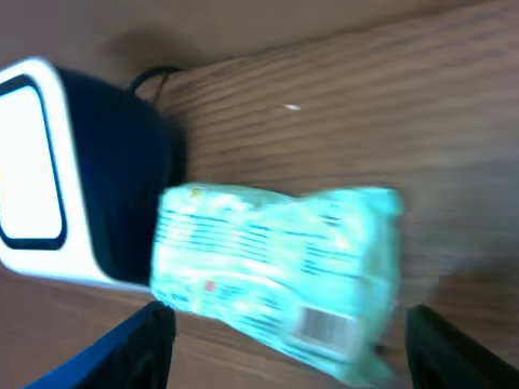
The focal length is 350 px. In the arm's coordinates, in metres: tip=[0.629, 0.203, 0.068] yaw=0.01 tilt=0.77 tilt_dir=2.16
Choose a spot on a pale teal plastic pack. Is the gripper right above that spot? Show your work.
Pale teal plastic pack: at (275, 264)
Spot straight below the gripper: (363, 301)
Error right in the picture: about -0.037 m
Error up in the picture: about 0.015 m
Picture right, in the arm's axes = (cos(yaw), sin(yaw)) = (cos(0.01), sin(0.01)) = (1.000, 0.010)
Picture up, in the arm's axes = (-sin(yaw), cos(yaw)) = (-0.010, 1.000)
Move = error right * picture right + error up * picture up = -0.037 * (1.000, 0.010) + 0.015 * (-0.010, 1.000) = (-0.037, 0.015) m
New position = tip + move = (0.629, 0.203) + (-0.037, 0.015) = (0.592, 0.218) m
Length of the move = sqrt((-0.037)^2 + 0.015^2) = 0.040 m
Lined up (within 0.02 m)? 0.040 >= 0.02, so no
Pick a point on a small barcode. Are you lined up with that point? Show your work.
Small barcode: at (328, 329)
Spot straight below the gripper: (363, 301)
Error right in the picture: about -0.015 m
Error up in the picture: about -0.012 m
Picture right, in the arm's axes = (cos(yaw), sin(yaw)) = (cos(0.01), sin(0.01)) = (1.000, 0.010)
Picture up, in the arm's axes = (-sin(yaw), cos(yaw)) = (-0.010, 1.000)
Move = error right * picture right + error up * picture up = -0.015 * (1.000, 0.010) + (-0.012) * (-0.010, 1.000) = (-0.015, -0.012) m
New position = tip + move = (0.629, 0.203) + (-0.015, -0.012) = (0.614, 0.191) m
Length of the move = sqrt((-0.015)^2 + (-0.012)^2) = 0.019 m
Lined up (within 0.02 m)? 0.019 < 0.02, so yes
